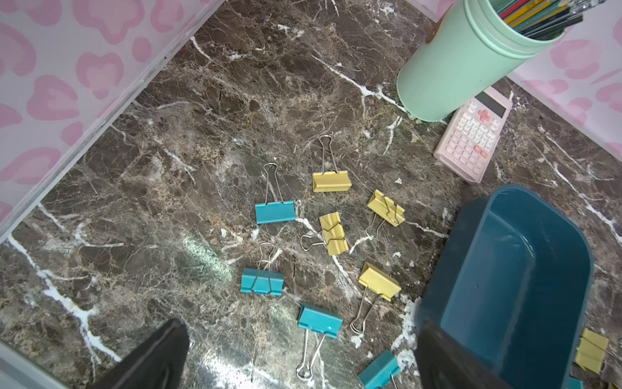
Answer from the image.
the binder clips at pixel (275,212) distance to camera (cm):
30.7
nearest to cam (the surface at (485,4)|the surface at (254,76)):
surface at (485,4)
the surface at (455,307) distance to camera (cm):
34.5
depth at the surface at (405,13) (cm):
43.5
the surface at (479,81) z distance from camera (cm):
30.9
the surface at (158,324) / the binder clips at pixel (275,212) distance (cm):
18.2
